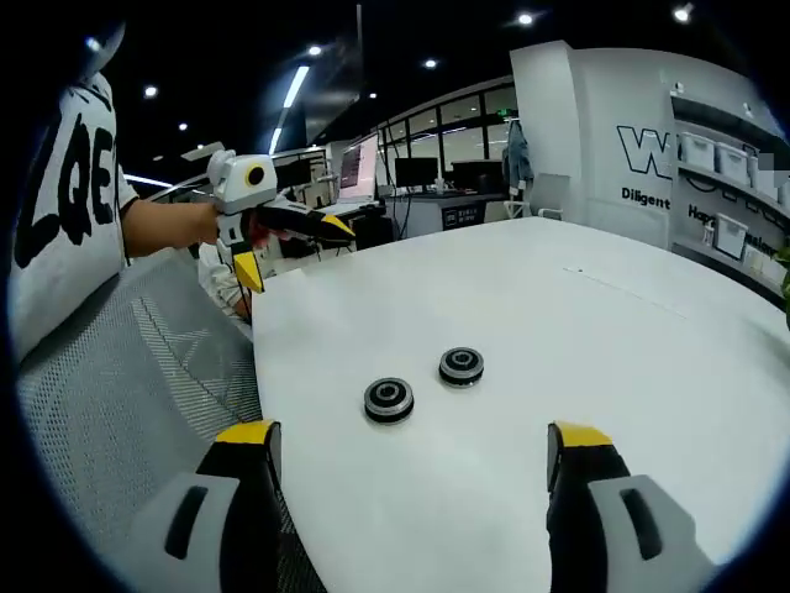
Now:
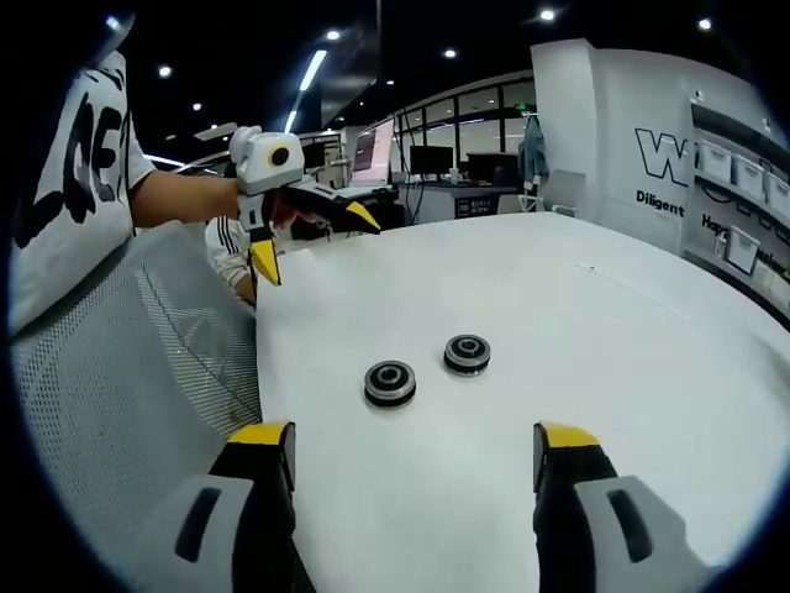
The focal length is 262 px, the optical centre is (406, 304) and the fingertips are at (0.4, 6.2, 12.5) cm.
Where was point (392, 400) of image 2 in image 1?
[392, 415]
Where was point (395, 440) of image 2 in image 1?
[396, 453]
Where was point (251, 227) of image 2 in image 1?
[231, 242]
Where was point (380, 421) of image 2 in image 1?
[381, 436]
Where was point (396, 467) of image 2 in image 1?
[399, 478]
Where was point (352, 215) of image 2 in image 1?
[327, 226]
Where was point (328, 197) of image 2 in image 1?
[303, 212]
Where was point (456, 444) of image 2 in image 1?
[456, 453]
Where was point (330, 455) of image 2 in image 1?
[333, 470]
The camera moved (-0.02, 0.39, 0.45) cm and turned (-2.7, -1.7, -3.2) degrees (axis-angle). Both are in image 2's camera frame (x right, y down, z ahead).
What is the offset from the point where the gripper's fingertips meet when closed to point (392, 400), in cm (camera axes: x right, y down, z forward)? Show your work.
Same point in image 1: (392, 415)
Lens distortion: small
Without the rotation = (392, 415) rotated by (2.7, 1.7, 3.2) degrees = (394, 400)
Shift in x = 394 − 392 = 2 px, too small to triangulate
Depth by eye ≈ 19.1 cm
Right of the camera ≈ -1.0 cm
Down from the camera ≈ 7.4 cm
Offset = (right, down, depth) − fingertips = (-1.0, 7.4, 19.1) − (0.4, 6.2, 12.5) = (-1.4, 1.2, 6.6) cm
Between the fingers? no
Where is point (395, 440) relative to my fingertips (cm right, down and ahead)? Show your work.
Same point in image 1: (396, 453)
Lens distortion: too large to triangulate
Depth by eye ≈ 17.3 cm
Right of the camera ≈ -0.8 cm
Down from the camera ≈ 10.0 cm
Offset = (right, down, depth) − fingertips = (-0.8, 10.0, 17.3) − (0.4, 6.2, 12.5) = (-1.2, 3.8, 4.8) cm
Between the fingers? no
